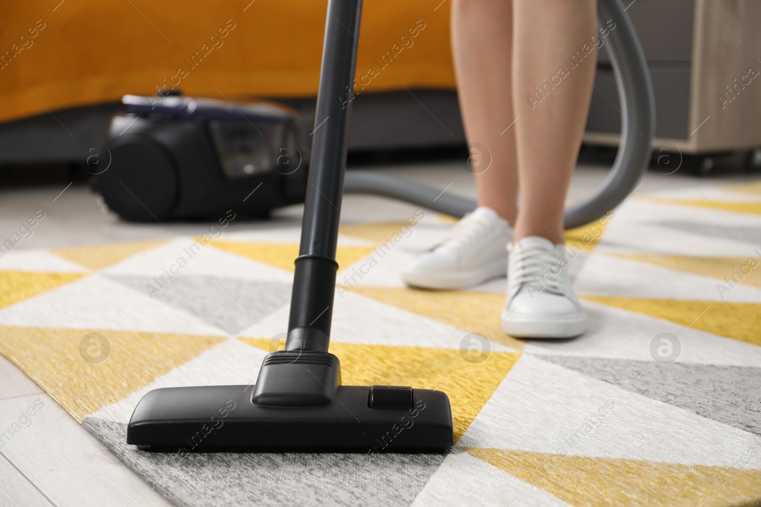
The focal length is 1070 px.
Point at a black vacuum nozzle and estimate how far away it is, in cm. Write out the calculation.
Position in the image: (287, 424)
Edges: (129, 422), (451, 424)
Apparent size = √((451 − 129)² + (424 − 422)²) = 322 px
Physical size ≈ 27.2 cm
Distance = focal length × physical size ÷ apparent size = 1070 × 27.2 ÷ 322 = 90.4 cm
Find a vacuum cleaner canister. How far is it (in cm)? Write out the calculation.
Position in the image: (201, 159)
Edges: (95, 176), (308, 156)
Apparent size = √((308 − 95)² + (176 − 156)²) = 214 px
Physical size ≈ 34.2 cm
Distance = focal length × physical size ÷ apparent size = 1070 × 34.2 ÷ 214 = 171.0 cm
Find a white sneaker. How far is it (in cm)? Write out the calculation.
Position in the image: (464, 254)
Edges: (412, 284), (510, 226)
Apparent size = √((510 − 412)² + (284 − 226)²) = 114 px
Physical size ≈ 14.4 cm
Distance = focal length × physical size ÷ apparent size = 1070 × 14.4 ÷ 114 = 135.2 cm
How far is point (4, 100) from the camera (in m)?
1.934
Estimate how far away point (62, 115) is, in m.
2.068
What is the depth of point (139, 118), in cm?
169.9
